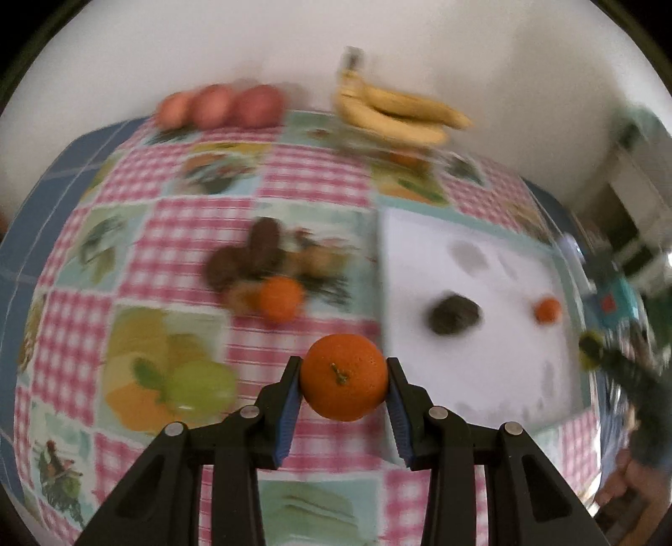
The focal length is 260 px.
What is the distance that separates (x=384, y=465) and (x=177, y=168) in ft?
1.251

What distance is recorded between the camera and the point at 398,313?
214mm

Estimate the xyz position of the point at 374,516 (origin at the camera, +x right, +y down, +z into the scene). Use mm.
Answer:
(26, 166, 140)

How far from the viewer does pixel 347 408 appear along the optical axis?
93 millimetres

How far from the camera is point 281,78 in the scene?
31.0 centimetres

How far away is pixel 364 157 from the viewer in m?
0.316

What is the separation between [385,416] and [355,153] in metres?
0.311

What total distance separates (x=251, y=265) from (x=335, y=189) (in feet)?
0.441

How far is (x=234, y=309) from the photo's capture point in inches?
7.04

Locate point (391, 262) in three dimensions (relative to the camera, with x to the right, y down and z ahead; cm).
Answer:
(4.8, -3.1, 23.5)

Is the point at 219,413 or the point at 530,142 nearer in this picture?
the point at 219,413

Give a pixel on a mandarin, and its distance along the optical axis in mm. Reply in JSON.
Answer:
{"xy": [343, 382], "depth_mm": 92}

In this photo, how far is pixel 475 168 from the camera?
1.259ft

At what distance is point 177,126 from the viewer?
284 mm

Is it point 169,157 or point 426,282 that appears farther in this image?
point 169,157

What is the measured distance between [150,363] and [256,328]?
3.78 inches

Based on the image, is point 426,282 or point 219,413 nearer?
point 219,413

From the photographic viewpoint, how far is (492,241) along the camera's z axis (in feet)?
0.897
